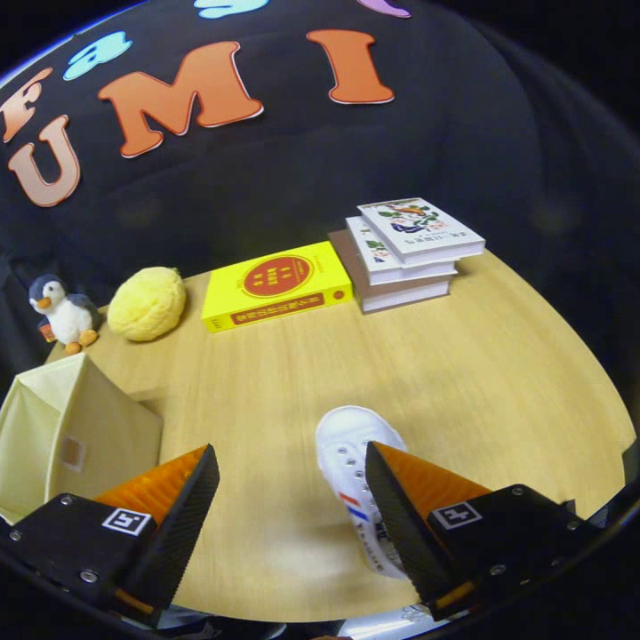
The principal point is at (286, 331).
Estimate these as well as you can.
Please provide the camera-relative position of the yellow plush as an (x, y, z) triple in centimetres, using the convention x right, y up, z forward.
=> (-26.0, 4.9, 48.9)
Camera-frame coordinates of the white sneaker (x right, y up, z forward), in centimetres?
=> (6.2, -10.5, 26.8)
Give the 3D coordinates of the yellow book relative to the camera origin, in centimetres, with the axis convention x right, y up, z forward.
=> (0.0, 9.7, 50.4)
